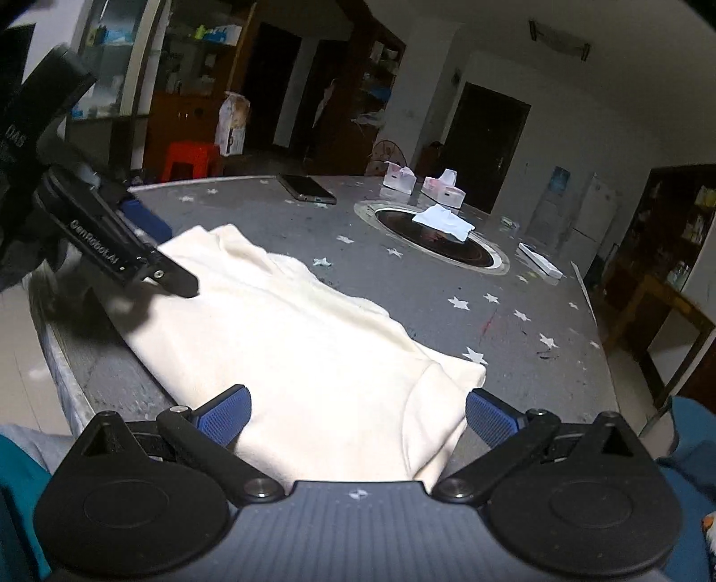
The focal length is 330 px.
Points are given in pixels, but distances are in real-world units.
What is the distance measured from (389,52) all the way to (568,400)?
4.537m

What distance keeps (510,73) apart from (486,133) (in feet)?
3.557

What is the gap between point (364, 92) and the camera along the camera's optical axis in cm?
343.8

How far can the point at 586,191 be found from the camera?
346.6 cm

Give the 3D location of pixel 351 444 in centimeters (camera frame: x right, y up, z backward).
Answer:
(-0.3, -6.0, -14.1)

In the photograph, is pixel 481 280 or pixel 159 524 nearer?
pixel 159 524

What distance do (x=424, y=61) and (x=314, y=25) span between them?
66.47 inches

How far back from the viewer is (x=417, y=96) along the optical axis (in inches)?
144.08

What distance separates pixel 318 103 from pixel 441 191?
4066 mm

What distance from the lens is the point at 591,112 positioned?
3.184 meters

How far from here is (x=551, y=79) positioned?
3.289m

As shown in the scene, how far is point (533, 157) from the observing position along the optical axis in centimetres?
392.2

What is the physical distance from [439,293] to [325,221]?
0.205 metres

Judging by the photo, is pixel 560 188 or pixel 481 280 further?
pixel 560 188

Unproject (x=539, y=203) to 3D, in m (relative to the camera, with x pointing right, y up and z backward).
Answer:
(2.584, 1.527, -4.075)

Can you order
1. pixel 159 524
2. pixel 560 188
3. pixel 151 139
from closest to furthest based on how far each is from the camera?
pixel 159 524 < pixel 151 139 < pixel 560 188

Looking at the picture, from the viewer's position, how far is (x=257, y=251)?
274mm

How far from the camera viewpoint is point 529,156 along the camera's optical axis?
12.956 ft

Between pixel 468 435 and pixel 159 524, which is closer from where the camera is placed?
pixel 159 524

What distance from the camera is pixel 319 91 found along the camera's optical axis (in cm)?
394.7

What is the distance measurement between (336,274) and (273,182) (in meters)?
0.373

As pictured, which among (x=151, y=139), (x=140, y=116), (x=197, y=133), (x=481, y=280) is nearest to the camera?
(x=481, y=280)

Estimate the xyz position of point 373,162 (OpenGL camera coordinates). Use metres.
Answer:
(0.214, 1.962, -4.120)
